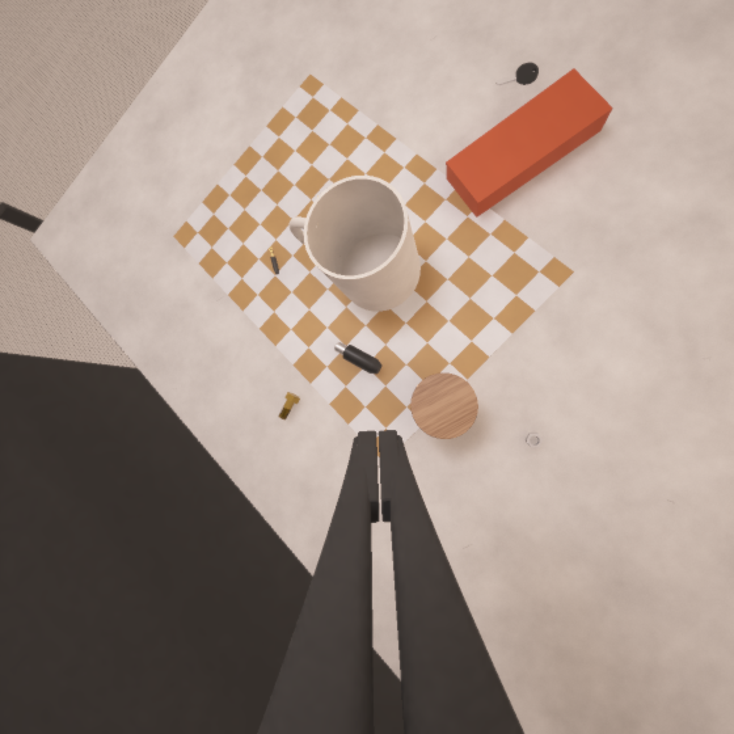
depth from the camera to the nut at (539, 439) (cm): 34
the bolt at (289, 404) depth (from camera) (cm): 40
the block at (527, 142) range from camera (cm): 35
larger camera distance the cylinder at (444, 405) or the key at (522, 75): key
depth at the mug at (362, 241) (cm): 41
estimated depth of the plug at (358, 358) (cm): 38
